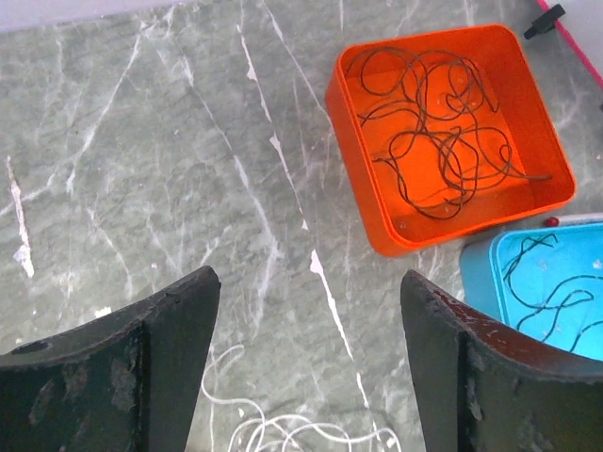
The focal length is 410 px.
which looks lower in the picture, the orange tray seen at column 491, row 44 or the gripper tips In the picture, the gripper tips appear lower than the orange tray seen at column 491, row 44.
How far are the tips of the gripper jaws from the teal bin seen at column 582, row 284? Distance from the fingertips to the teal bin seen at column 582, row 284: 36.7 cm.
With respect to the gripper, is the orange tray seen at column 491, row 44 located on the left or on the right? Measured against the claw, the orange tray seen at column 491, row 44 lies right.
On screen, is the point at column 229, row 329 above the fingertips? No.
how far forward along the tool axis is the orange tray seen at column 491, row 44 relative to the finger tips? Along the gripper's pointing direction, the orange tray seen at column 491, row 44 lies ahead of the fingertips by 31.7 cm.
